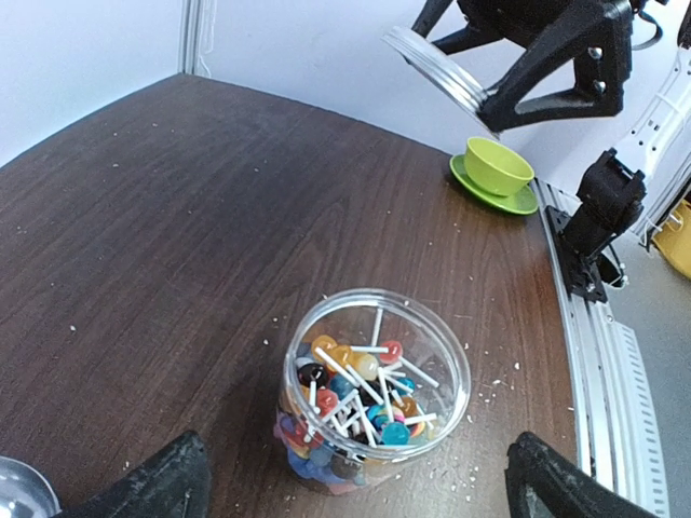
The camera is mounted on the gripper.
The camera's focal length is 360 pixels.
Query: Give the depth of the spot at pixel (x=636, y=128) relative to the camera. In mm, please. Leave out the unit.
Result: 335
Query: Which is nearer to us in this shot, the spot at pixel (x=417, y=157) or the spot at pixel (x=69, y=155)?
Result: spot at pixel (x=69, y=155)
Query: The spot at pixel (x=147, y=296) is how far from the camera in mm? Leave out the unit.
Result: 253
